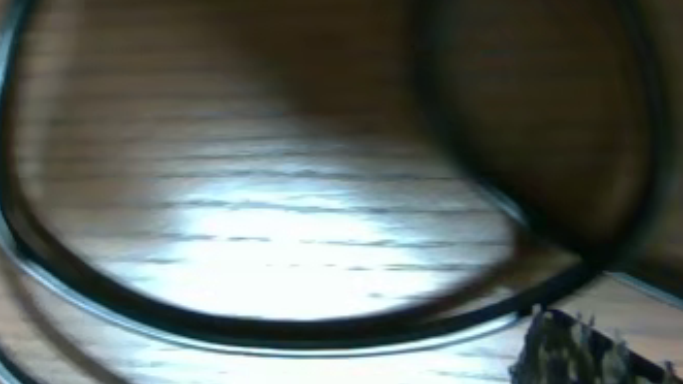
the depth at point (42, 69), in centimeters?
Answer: 10.5
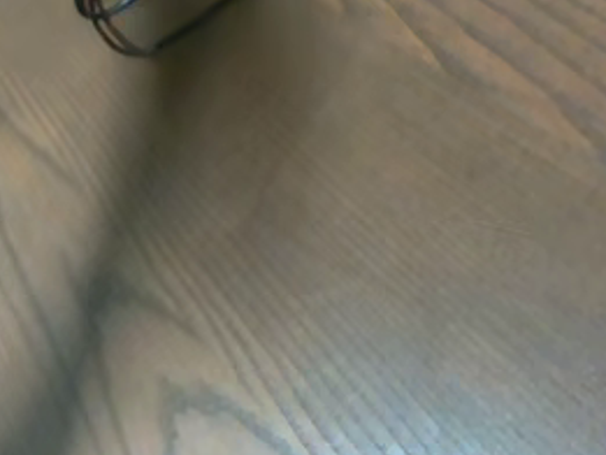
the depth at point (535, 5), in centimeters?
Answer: 35.6
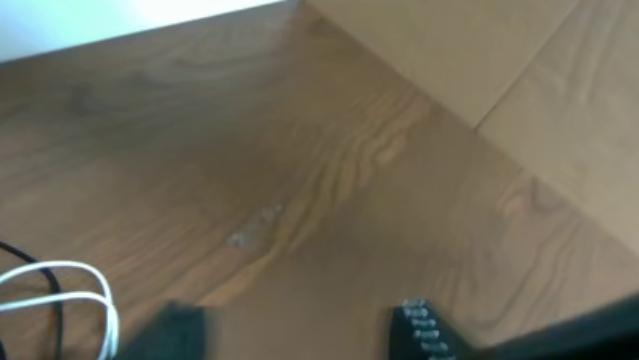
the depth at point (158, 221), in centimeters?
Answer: 46.7
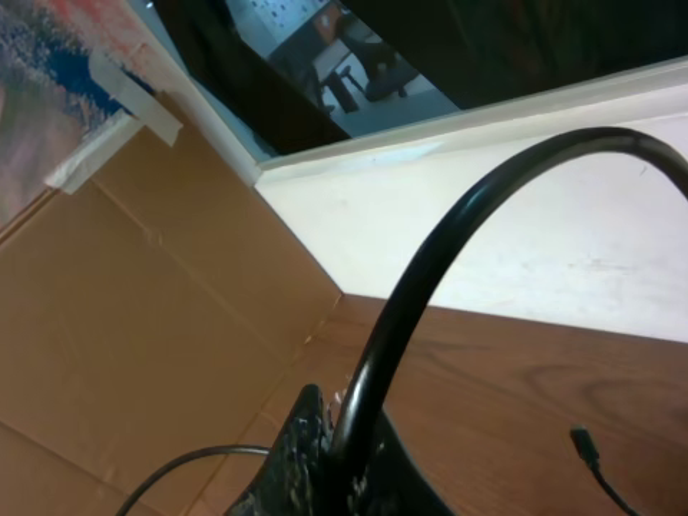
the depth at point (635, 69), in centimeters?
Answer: 47.1
